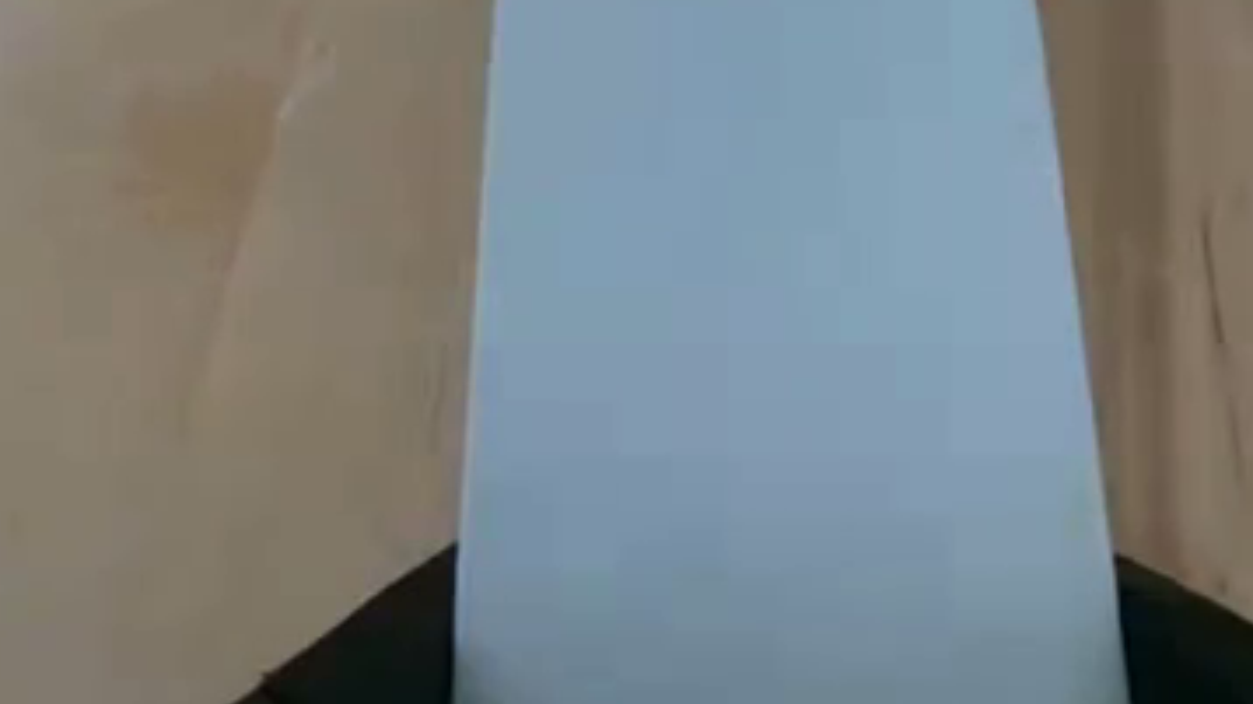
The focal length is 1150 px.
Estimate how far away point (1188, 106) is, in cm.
16.5
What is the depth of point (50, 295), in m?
0.133
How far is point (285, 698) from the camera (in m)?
0.072
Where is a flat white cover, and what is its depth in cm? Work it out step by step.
Location: (775, 450)
Endpoints: (470, 413), (1093, 413)
Size in pixels = 1093 - 470 = 623 px
True size ~ 4.7 cm
Depth = focal length * true size / size in pixels = 1150 * 4.7 / 623 = 8.7 cm
